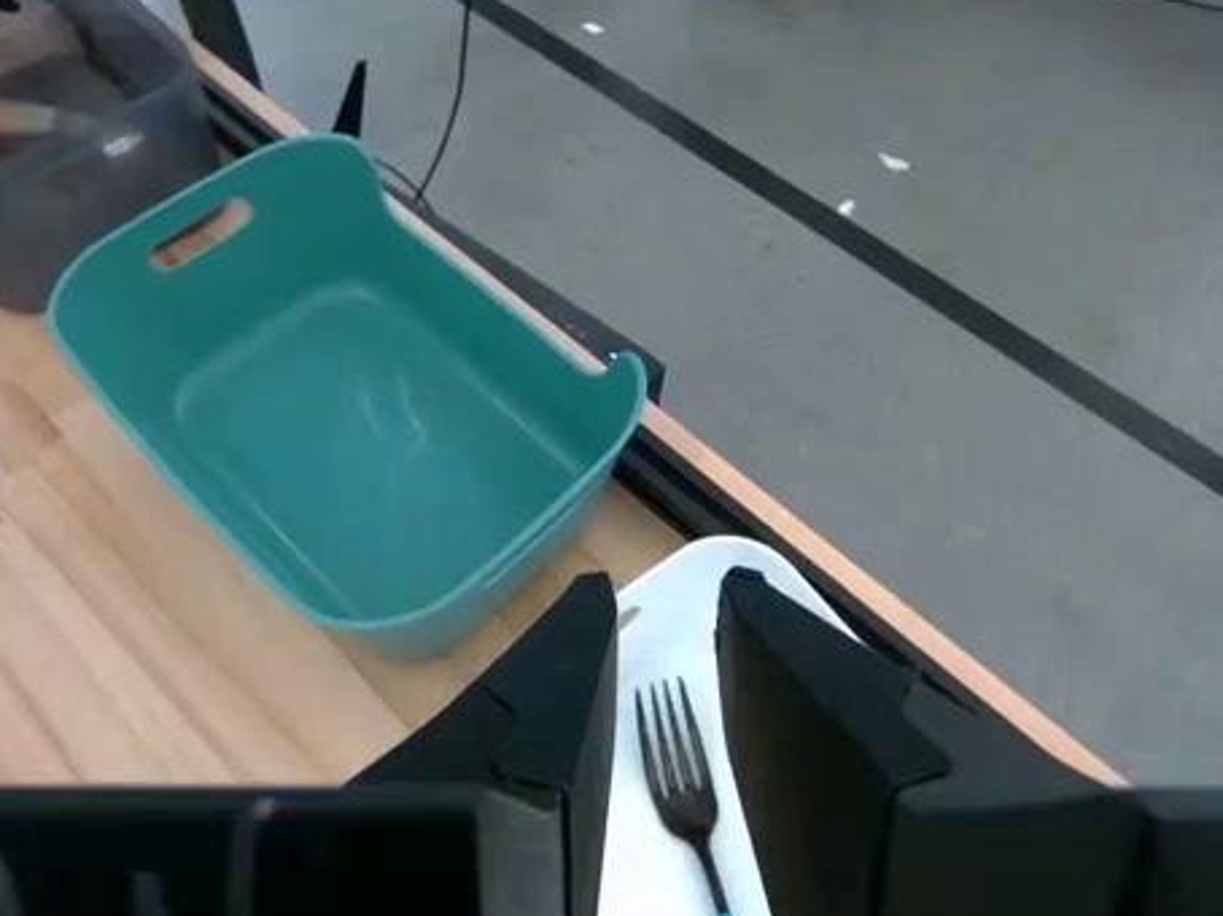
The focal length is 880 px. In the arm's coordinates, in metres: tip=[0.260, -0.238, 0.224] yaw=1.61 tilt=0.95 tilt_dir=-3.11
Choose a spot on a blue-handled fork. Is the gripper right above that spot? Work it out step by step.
Blue-handled fork: pixel (685, 771)
Going straight down, the gripper lands at: (613, 875)
Offset right in the image ≈ 0.025 m
Offset up in the image ≈ 0.033 m
Image right, in the arm's axes = (cos(yaw), sin(yaw)) = (cos(1.61), sin(1.61)) = (-0.039, 0.999)
Image up, in the arm's axes = (-sin(yaw), cos(yaw)) = (-0.999, -0.039)
Move = offset right · image right + offset up · image up = 0.025 · (-0.039, 0.999) + 0.033 · (-0.999, -0.039) = (-0.034, 0.024) m
New position = tip + move = (0.260, -0.238) + (-0.034, 0.024) = (0.226, -0.214) m
Length of the move = √((-0.034)² + 0.024²) = 0.042 m
Lined up (within 0.02 m)? 0.042 ≥ 0.02, so no
